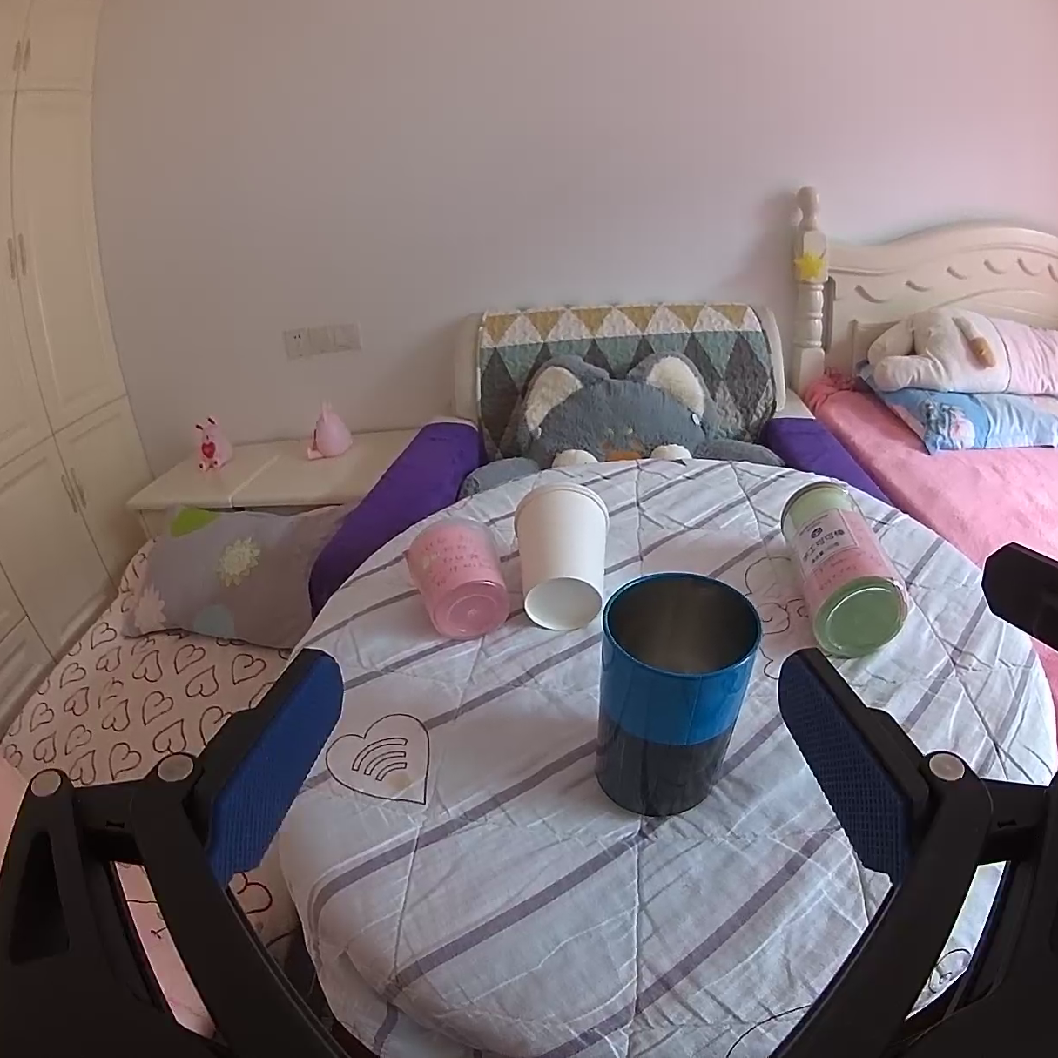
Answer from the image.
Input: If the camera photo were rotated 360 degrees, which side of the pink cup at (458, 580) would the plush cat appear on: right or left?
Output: right
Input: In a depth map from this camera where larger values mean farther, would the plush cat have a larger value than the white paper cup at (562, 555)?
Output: yes
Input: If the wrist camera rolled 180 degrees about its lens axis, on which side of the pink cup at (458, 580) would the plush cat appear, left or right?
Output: left
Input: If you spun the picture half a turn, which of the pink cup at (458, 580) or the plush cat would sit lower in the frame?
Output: the plush cat
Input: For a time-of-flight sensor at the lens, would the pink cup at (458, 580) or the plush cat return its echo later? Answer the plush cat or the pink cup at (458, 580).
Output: the plush cat
